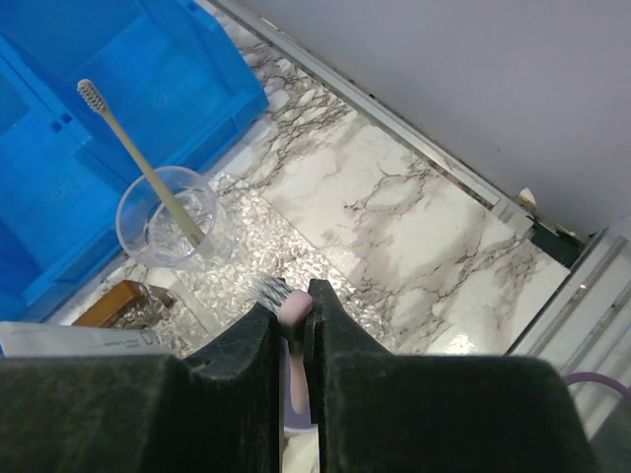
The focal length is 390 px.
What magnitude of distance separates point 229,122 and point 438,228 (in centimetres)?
22.6

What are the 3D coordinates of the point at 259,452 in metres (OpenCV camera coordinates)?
(-0.010, 0.039, 0.070)

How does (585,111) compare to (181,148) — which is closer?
(585,111)

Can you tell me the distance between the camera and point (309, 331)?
0.096 meters

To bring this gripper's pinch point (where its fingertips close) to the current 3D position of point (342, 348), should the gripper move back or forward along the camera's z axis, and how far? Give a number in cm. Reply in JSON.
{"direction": "back", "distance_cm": 6.7}

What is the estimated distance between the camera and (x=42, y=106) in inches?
12.58

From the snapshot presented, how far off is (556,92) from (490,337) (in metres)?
0.209

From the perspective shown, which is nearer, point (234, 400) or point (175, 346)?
point (234, 400)

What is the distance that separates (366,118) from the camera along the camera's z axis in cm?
41.0

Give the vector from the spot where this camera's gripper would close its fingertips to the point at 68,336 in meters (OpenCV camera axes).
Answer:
(-0.149, 0.043, 0.091)

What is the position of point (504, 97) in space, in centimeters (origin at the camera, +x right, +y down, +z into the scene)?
(15.5, -11.7, 31.9)

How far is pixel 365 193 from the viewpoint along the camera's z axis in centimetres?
39.2

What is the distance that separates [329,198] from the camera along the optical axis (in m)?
0.394

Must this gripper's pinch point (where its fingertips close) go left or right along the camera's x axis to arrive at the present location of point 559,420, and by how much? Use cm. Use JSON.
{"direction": "right", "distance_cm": 2.6}

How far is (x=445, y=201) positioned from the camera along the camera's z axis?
38.2 cm

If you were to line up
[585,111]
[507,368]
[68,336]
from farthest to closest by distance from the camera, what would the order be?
[585,111], [68,336], [507,368]

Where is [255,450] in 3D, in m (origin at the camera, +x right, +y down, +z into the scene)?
(-0.011, 0.037, 0.067)

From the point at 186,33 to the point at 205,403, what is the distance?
1.397 feet

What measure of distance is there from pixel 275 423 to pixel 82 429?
0.061 metres

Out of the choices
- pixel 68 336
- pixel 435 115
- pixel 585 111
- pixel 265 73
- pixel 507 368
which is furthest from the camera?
pixel 265 73

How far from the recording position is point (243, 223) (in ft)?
1.301

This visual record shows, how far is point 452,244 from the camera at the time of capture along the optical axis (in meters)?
0.372

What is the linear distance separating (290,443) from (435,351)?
6.10 inches

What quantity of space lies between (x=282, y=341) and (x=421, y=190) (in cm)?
31.3

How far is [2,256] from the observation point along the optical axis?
1.196 feet

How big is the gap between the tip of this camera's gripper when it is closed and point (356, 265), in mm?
231

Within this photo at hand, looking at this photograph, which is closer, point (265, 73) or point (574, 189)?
point (574, 189)
